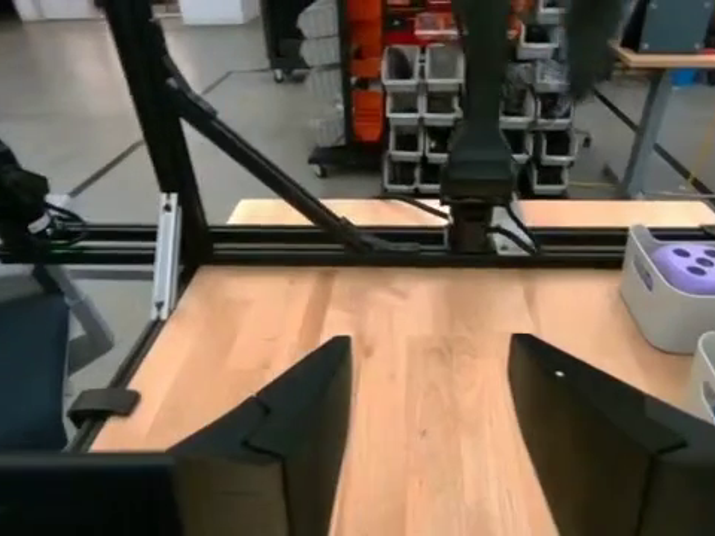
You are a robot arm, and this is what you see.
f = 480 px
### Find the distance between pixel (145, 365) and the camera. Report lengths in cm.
50.7 cm

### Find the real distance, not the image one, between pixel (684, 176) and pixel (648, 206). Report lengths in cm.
239.4 cm

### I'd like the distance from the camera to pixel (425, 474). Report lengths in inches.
15.2 in

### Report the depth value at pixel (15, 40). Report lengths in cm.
509.0 cm

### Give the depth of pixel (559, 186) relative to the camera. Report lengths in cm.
226.9 cm

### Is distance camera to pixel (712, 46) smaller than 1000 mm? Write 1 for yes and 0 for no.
0

